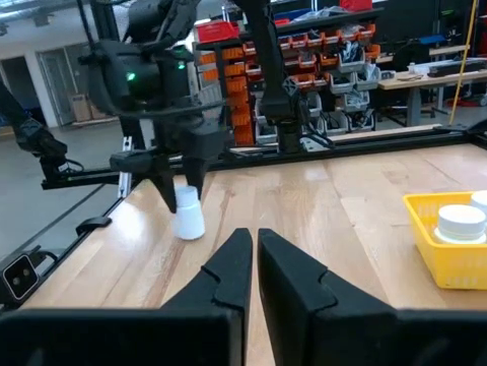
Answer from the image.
- grip width for the pill bottle located at (190,219): 3.7 centimeters
- the pill bottle located at (190,219) longest dimension: 8.0 centimeters
